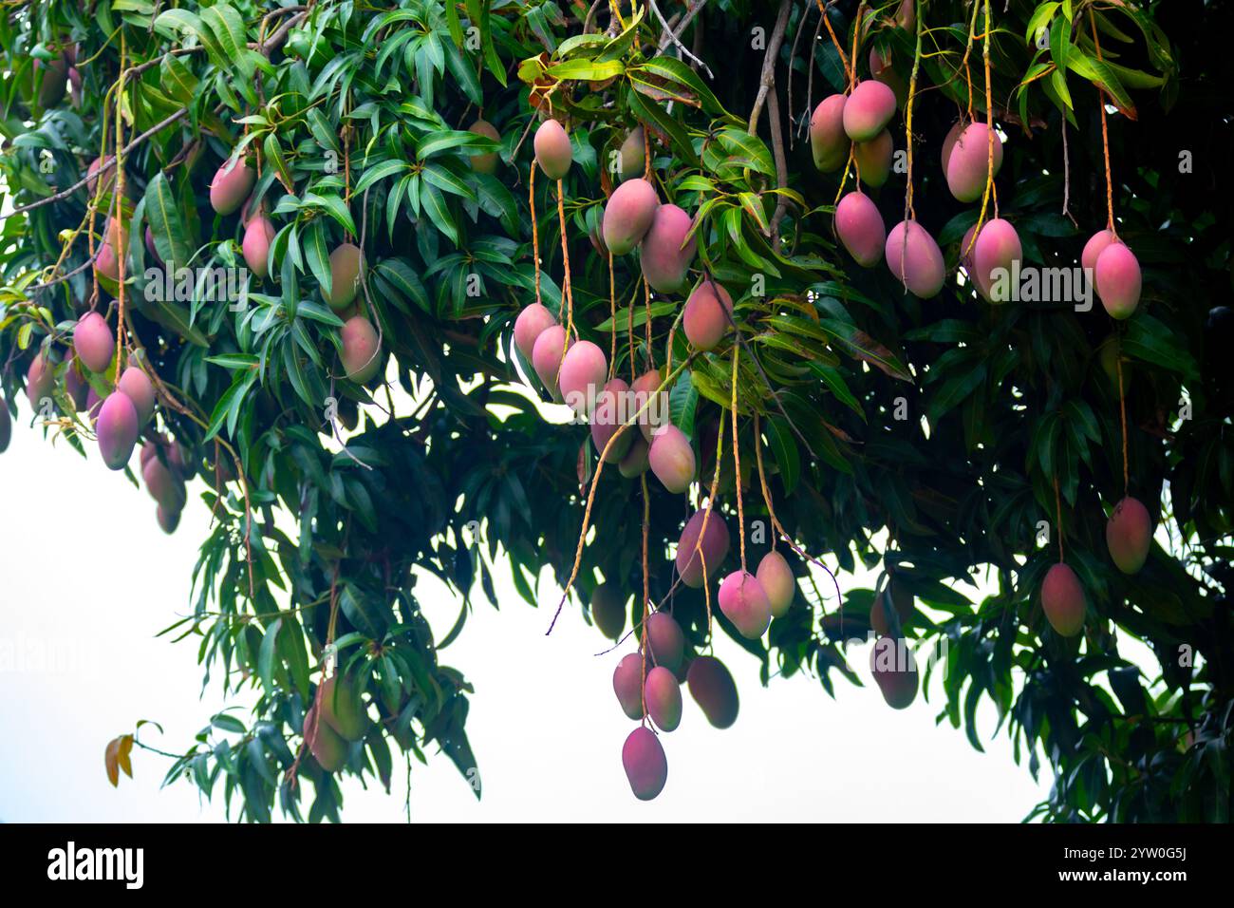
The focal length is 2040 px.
Looking through the camera, the ripe mango seen at (667, 250) is about 2.3m away.
Looking through the camera, the fruit stalk seen at (1103, 135) is about 2.4m away.
Looking through the camera, the spot at (1066, 306) is about 2.7m away.
Looking through the camera, the green leaf seen at (167, 222) is about 2.8m away.
Looking through the camera, the spot at (1180, 2) is about 2.8m away.
